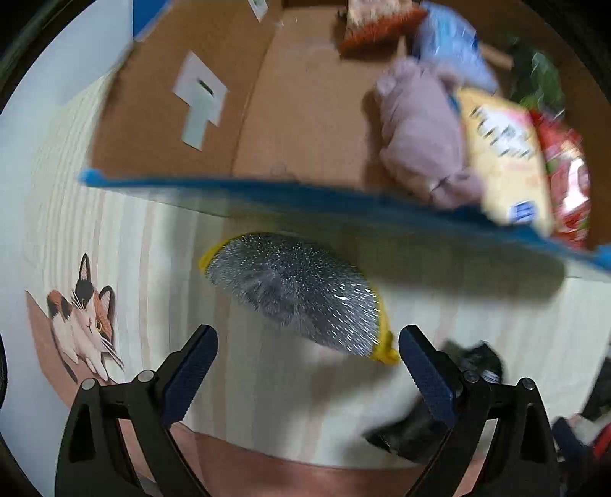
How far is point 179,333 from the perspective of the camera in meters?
0.163

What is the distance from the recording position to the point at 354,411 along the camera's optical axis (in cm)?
14.6

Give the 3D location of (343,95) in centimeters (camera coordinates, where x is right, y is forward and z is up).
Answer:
(2.8, 14.2, 12.2)

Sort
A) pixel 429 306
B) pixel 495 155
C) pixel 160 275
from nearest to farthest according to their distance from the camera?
pixel 495 155
pixel 429 306
pixel 160 275

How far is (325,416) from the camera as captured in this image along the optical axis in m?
0.149

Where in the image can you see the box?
(267,191)

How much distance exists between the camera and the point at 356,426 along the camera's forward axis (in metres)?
0.146

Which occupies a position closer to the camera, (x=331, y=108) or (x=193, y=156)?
(x=193, y=156)

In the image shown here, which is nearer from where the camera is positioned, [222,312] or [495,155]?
[495,155]

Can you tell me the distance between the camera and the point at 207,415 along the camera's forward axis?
0.163 m

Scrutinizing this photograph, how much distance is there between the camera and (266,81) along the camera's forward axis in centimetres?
14.8

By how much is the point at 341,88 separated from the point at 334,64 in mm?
29

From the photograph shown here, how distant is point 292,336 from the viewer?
0.153 m

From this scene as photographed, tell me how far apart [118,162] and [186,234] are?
0.328 feet

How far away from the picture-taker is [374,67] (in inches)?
5.37

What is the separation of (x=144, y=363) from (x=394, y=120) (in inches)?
10.84

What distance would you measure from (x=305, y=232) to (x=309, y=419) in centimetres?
14.0

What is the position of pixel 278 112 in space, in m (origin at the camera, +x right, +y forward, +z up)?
(-0.020, 0.148, 0.108)
